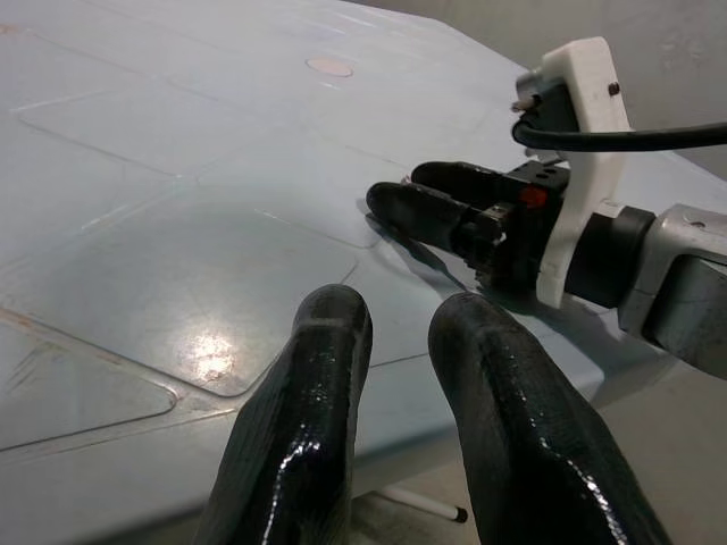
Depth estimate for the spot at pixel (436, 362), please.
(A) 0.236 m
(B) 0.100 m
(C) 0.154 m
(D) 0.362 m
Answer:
B
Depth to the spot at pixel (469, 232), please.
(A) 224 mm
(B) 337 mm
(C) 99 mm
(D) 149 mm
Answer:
A
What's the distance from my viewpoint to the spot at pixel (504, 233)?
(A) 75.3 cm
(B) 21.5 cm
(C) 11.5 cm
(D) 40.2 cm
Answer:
B
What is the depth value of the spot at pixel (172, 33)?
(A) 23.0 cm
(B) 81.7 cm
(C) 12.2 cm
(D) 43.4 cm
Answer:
D
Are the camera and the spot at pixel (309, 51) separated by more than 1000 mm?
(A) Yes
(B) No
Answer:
B
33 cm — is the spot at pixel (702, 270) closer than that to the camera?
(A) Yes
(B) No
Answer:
A
